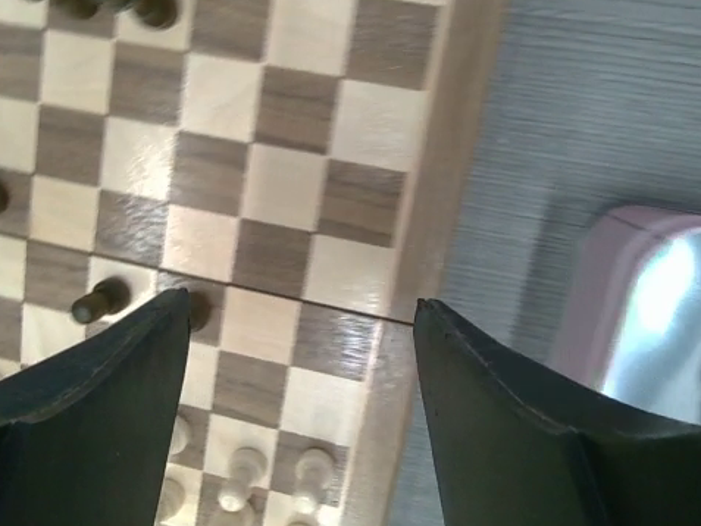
Input: Taking depth into account, what's the distance between the spot at pixel (274,290) and the spot at pixel (343,49)? (in inches)
Output: 3.8
Input: Tell me the distance between the camera and the spot at pixel (343,49). (in inches)
Output: 8.2
Input: what's the real distance the spot at pixel (150,118) to the spot at pixel (651,221)
(in inches)
Output: 7.5
Input: How far off is the spot at pixel (351,418) from the spot at pixel (254,157)? (in inches)
Output: 4.4
Input: So how far away from us is the spot at pixel (254,157) in this picture? (in inches)
Output: 8.7
